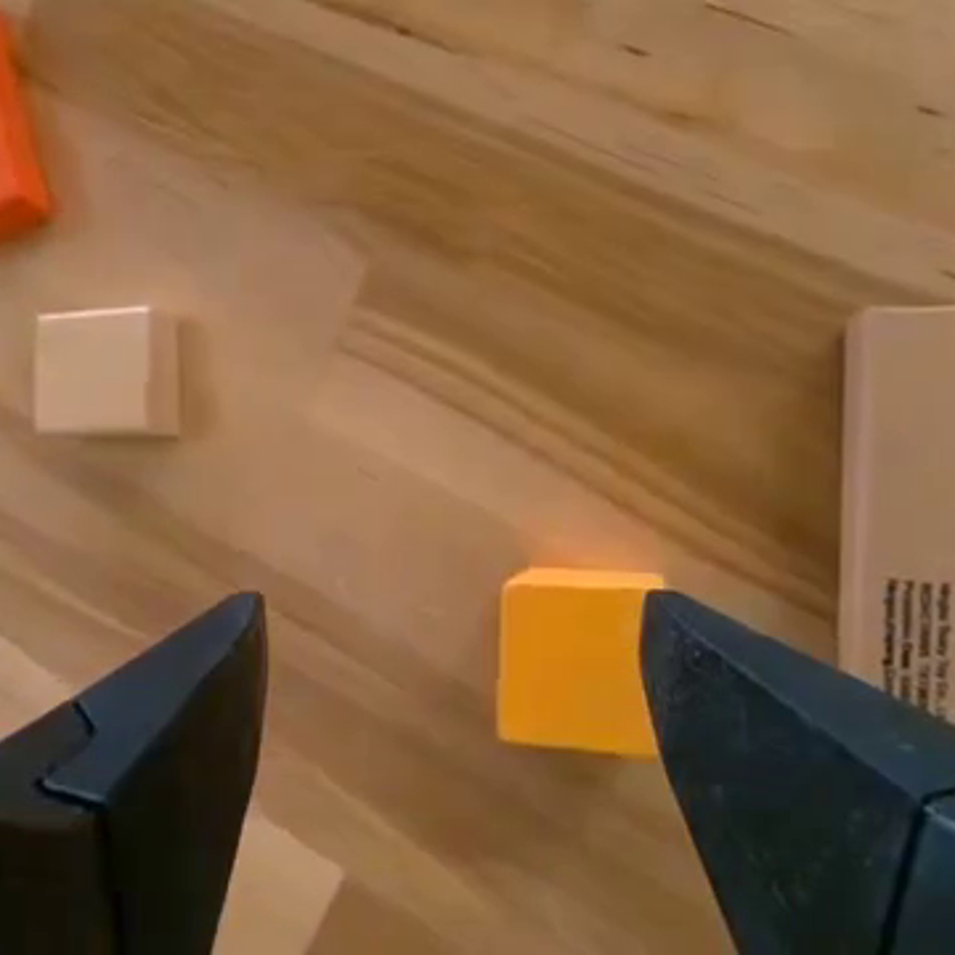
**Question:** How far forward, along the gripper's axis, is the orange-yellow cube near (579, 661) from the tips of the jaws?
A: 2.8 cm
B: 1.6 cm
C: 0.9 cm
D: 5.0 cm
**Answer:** D

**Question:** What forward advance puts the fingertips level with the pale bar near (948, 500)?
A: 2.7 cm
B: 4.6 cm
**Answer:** B

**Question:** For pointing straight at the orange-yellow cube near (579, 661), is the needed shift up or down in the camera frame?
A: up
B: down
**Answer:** B

